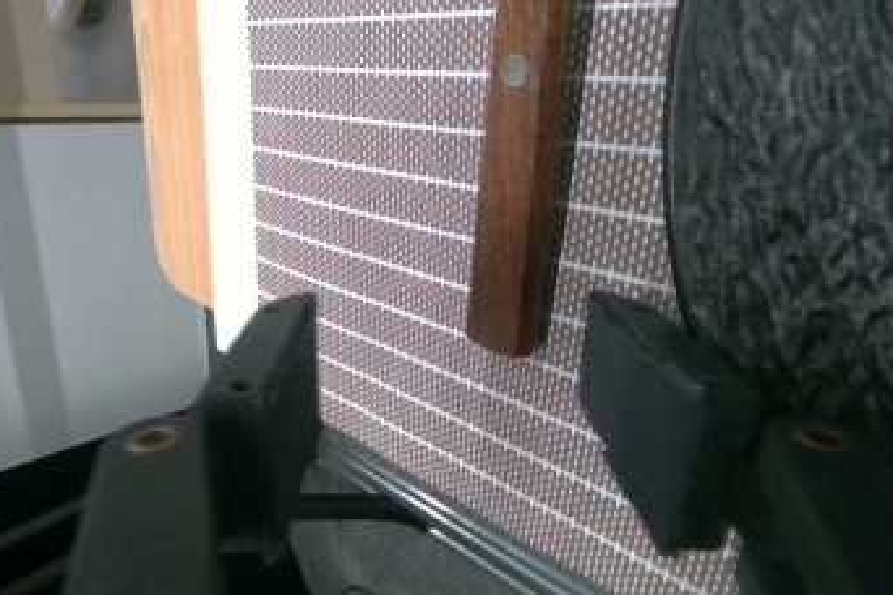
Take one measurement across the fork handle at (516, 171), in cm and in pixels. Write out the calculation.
Actual size ≈ 1.5 cm
Edges: (482, 169), (555, 175)
Apparent size = √((555 − 482)² + (175 − 169)²) = 73 px
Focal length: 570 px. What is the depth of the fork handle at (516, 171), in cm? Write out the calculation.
Depth = focal length × actual size / apparent size = 570 × 1.5 / 73 = 11.7 cm
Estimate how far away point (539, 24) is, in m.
0.104
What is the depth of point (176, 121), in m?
0.262
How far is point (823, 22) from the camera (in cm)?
7.1
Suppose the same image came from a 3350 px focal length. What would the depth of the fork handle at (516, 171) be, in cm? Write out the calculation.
Depth = focal length × actual size / apparent size = 3350 × 1.5 / 73 = 68.8 cm
